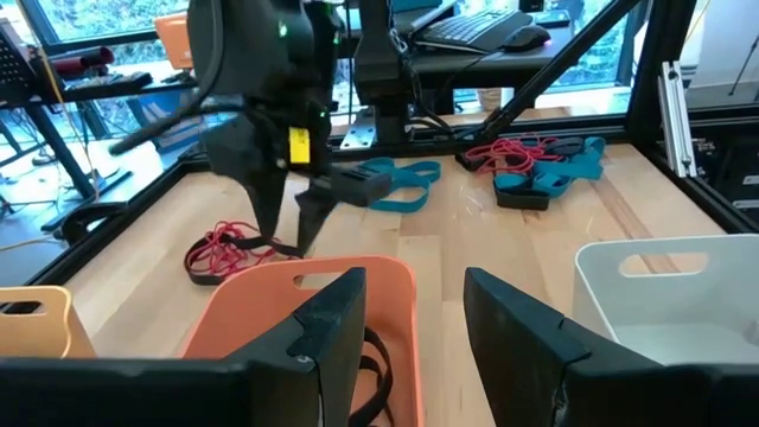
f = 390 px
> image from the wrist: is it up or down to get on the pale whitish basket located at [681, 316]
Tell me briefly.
Go down.
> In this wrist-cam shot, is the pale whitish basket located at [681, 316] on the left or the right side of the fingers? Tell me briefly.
It's right for the pale whitish basket located at [681, 316].
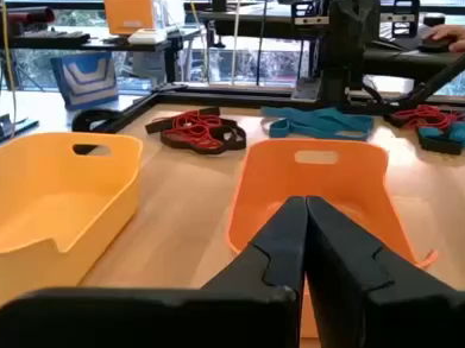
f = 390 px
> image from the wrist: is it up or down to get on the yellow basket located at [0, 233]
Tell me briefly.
Go down.
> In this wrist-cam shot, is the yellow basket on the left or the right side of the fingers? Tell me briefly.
It's left for the yellow basket.
